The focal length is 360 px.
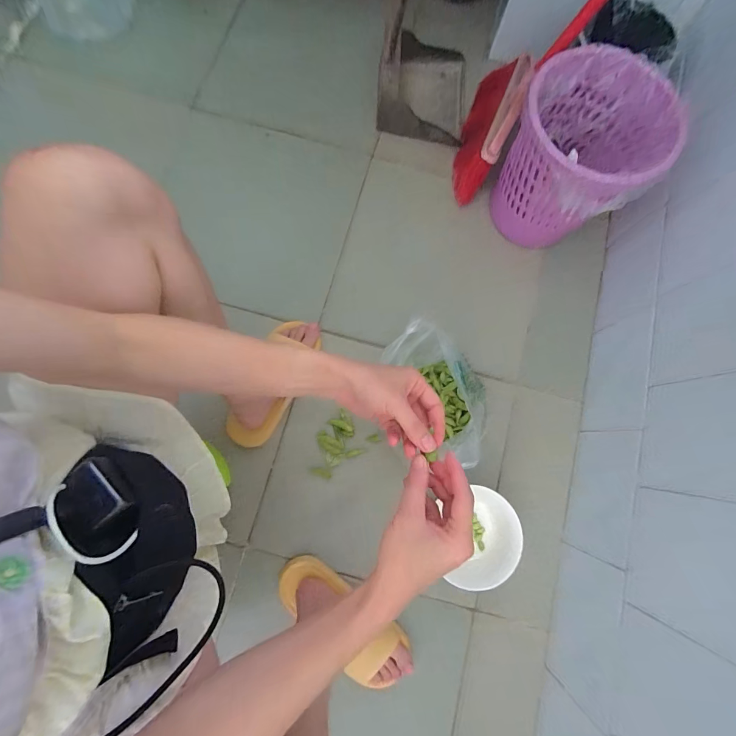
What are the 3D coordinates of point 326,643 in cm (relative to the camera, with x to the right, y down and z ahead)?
(-3.2, 21.2, 27.3)

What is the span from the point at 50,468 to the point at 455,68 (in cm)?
102.0

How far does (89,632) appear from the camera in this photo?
0.818 ft

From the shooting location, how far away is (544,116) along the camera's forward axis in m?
0.651

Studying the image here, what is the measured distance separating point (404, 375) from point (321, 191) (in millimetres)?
584

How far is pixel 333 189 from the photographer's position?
76.9cm

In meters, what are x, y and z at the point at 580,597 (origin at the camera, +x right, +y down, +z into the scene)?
(0.314, 0.338, 0.526)

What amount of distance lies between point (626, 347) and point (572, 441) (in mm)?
188

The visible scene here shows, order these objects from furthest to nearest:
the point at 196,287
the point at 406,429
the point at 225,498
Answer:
1. the point at 225,498
2. the point at 196,287
3. the point at 406,429

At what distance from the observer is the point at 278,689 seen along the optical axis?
263 millimetres

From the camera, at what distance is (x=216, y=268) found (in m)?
0.810

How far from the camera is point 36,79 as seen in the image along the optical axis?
773mm

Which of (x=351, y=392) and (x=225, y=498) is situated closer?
(x=351, y=392)

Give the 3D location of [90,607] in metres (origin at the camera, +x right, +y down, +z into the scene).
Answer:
(-0.202, 0.175, 0.260)

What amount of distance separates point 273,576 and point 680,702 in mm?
532

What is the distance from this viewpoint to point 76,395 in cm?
34.3

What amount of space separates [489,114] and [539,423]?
626 mm

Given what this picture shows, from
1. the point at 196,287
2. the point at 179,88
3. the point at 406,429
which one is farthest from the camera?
the point at 179,88

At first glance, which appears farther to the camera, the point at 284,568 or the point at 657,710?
the point at 284,568

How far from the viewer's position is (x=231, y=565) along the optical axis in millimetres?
586

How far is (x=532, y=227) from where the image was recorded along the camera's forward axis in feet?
2.173

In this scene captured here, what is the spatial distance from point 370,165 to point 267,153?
0.222 metres

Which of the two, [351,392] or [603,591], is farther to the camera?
[603,591]
